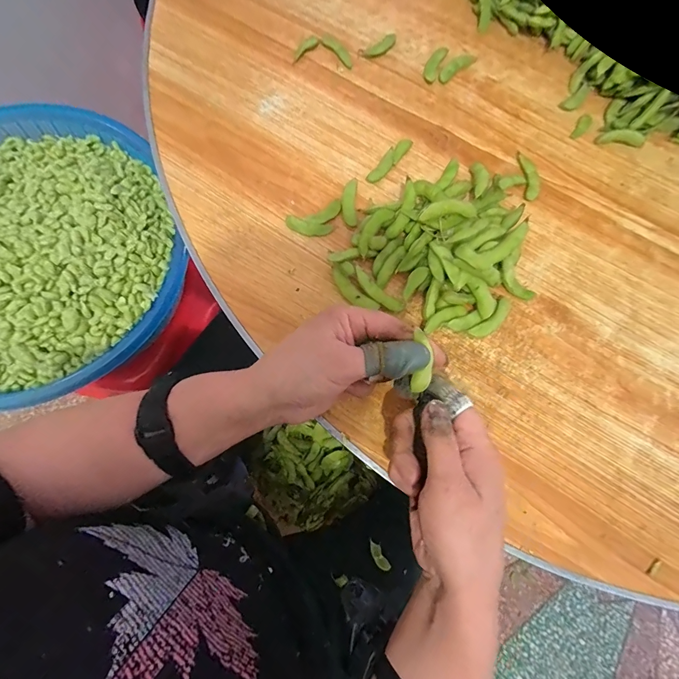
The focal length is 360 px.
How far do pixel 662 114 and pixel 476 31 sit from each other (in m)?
0.217

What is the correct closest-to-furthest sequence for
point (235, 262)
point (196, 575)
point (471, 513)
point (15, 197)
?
point (471, 513) → point (196, 575) → point (235, 262) → point (15, 197)

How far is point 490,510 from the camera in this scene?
0.209m

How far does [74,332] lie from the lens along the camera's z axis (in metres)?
0.413

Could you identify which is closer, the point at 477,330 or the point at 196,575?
the point at 196,575

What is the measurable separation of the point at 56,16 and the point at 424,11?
0.904 meters

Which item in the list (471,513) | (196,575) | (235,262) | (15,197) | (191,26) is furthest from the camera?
(15,197)

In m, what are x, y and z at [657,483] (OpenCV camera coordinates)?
(0.264, 0.120, 0.300)

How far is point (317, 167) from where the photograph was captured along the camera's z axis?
359 millimetres

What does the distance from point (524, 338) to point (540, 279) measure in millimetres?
61

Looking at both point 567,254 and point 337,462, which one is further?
point 337,462

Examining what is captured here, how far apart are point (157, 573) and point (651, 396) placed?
0.420m

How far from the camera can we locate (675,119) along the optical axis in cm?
37.7

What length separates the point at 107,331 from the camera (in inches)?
16.72

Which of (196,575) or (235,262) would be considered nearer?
(196,575)

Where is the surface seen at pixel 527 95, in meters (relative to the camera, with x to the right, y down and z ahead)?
(0.205, -0.266, 0.394)

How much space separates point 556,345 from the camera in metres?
0.327

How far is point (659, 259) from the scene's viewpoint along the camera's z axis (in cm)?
35.1

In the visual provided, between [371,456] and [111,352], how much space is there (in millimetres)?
330

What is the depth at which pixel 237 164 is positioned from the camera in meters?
0.355

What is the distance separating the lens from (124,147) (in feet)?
1.662

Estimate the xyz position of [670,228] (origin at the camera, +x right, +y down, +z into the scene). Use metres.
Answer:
(0.333, -0.111, 0.363)

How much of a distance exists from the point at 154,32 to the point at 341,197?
10.83 inches
